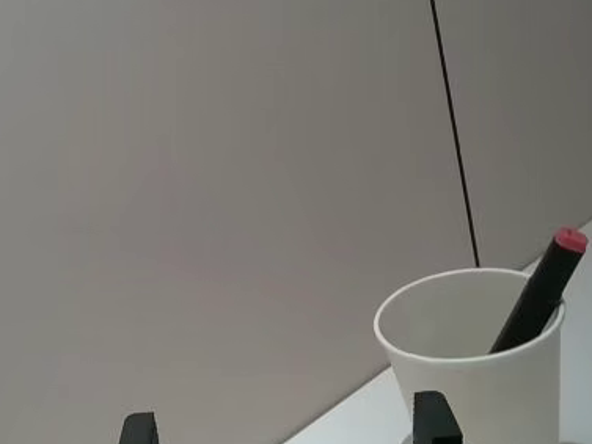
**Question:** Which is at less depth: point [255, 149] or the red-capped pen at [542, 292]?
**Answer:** the red-capped pen at [542, 292]

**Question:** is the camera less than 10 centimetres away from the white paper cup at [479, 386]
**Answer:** no

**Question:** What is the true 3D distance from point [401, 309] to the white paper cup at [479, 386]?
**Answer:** 6.8 centimetres

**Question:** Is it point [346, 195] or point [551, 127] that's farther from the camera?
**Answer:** point [551, 127]

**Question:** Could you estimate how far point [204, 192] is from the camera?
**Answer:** 35.9 centimetres

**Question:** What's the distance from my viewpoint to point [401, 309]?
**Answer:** 32.9 centimetres

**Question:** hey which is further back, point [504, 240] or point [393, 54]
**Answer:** point [504, 240]

